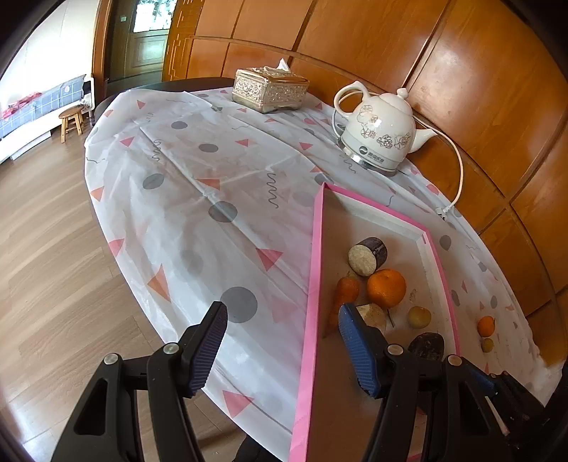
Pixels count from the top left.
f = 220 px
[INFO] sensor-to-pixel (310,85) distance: 544mm
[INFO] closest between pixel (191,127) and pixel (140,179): pixel (140,179)
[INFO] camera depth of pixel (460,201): 417mm
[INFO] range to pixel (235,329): 159mm
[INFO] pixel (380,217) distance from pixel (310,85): 536mm
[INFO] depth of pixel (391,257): 258mm
